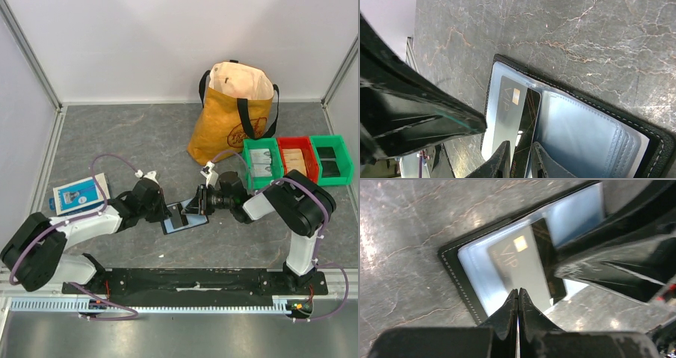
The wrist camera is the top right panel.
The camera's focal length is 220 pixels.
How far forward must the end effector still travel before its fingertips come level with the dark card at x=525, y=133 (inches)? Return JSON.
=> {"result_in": 0.4}
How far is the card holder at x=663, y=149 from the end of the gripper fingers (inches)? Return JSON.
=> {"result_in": 3.4}
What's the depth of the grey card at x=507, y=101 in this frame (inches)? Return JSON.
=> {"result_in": 6.7}
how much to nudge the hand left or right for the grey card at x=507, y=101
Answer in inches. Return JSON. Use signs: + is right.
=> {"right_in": -0.4}
